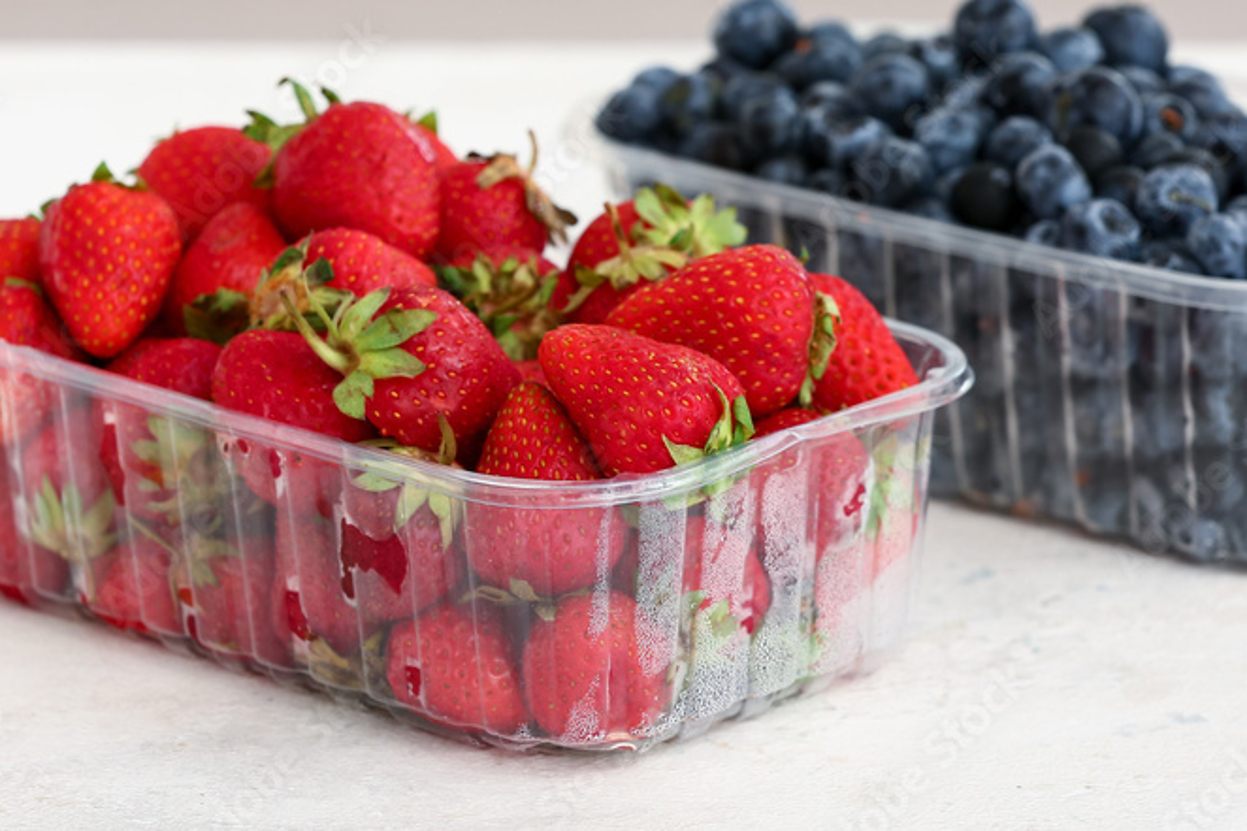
- How far is the strawberry @ [739, 321] from me, looking through this camera (cm)? No need to be exact.
- approx. 58 cm
- Tell me how far into the scene the plastic container @ [424, 547] sits, measured from the camera. In cm, please. No need to be exact.
- approx. 57 cm
- What distance is the surface at [509, 485] from the camera at (cm)? No need to be exact.
- approx. 56 cm
